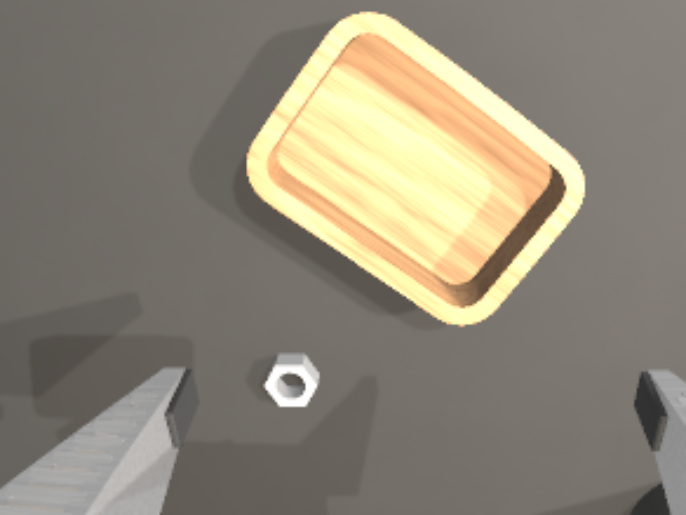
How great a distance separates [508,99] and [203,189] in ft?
0.396

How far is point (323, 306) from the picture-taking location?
27.9 cm

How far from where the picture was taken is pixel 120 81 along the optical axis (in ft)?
0.836

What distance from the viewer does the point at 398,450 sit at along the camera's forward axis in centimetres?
29.9

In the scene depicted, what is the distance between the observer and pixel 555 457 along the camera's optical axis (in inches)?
11.63

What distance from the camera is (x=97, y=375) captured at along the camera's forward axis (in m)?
0.297

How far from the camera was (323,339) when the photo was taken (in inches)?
11.17

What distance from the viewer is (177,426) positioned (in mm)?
119

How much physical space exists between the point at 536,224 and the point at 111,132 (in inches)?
6.52

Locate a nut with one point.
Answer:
(285, 391)

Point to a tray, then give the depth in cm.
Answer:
[414,170], 25.6 cm

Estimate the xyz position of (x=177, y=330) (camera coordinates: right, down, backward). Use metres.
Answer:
(-0.070, 0.030, -0.287)

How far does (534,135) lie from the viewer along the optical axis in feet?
0.737

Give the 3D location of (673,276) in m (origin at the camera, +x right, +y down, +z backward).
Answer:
(0.136, 0.006, -0.264)
